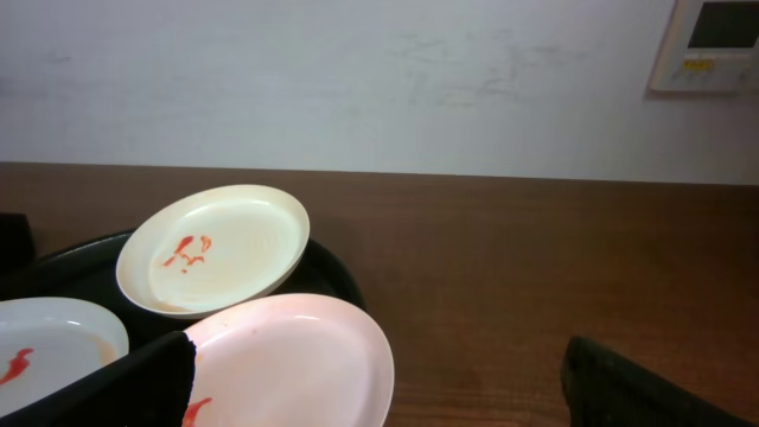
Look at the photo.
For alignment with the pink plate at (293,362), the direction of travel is left.
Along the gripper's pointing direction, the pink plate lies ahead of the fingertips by 14.1 centimetres.
